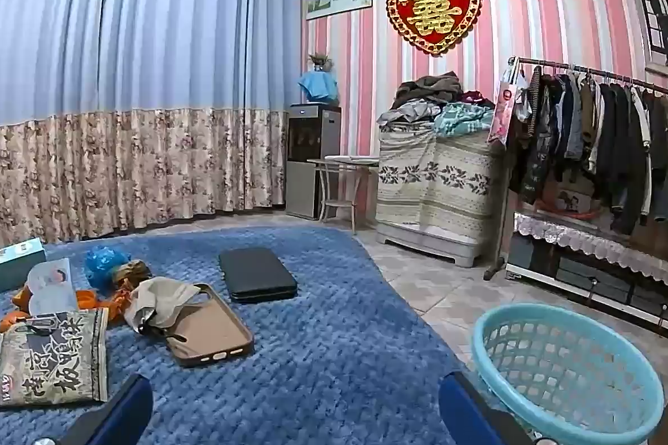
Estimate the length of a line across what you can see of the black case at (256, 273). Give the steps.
True size ≈ 8.0 cm
Opposite edges: (224, 278), (287, 270)
Size in the image = √((287 - 224)² + (278 - 270)²) = 64 px
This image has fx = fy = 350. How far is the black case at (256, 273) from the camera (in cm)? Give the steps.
Depth = focal length × true size / size in the image = 350 × 8.0 / 64 = 43.8 cm
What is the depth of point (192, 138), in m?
2.579
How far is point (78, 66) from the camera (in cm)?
174.1
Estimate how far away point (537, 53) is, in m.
1.548
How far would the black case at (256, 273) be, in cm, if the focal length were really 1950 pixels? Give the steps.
Depth = focal length × true size / size in the image = 1950 × 8.0 / 64 = 243.8 cm
